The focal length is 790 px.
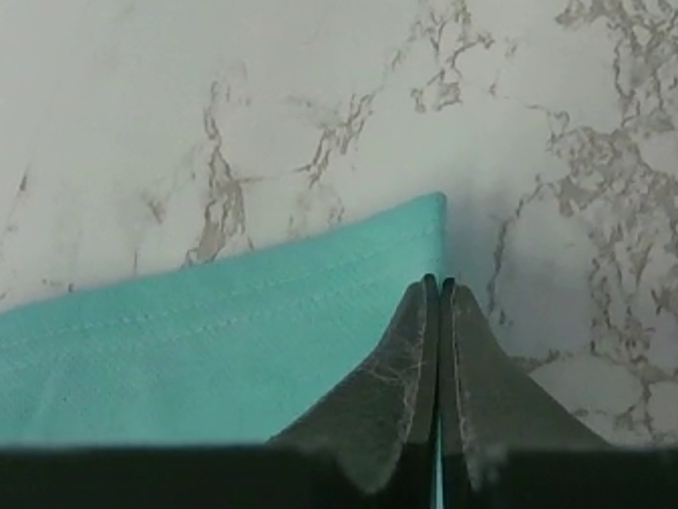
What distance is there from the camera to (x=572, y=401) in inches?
5.95

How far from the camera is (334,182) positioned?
0.187m

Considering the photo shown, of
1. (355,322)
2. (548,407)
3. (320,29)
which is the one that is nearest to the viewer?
(548,407)

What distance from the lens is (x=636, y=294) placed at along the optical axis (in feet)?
0.486

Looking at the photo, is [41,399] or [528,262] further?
[41,399]

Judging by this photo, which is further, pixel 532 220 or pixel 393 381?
pixel 532 220

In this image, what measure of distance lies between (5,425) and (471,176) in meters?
0.138

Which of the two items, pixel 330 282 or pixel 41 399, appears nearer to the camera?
pixel 330 282

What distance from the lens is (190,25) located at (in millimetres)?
218

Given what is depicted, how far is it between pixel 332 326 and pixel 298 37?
2.94 inches

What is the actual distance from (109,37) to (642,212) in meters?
0.160

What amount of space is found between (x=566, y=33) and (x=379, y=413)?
0.109m

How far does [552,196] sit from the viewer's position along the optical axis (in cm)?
16.0

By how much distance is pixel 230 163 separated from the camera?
0.203 meters

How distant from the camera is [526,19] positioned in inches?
6.68

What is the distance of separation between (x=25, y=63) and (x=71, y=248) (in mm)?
65

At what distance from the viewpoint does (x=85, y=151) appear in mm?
228

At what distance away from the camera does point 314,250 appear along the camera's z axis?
0.185 metres

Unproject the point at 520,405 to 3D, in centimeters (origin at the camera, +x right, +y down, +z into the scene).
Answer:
(2.1, 1.7, 8.9)

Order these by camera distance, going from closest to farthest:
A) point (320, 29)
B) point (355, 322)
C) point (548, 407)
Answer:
point (548, 407) → point (355, 322) → point (320, 29)

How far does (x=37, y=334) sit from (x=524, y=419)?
16.9 cm

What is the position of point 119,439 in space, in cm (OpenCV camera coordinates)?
(-5.1, 4.4, 20.0)

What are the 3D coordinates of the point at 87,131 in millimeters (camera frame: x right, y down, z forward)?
(-69, -35, 230)
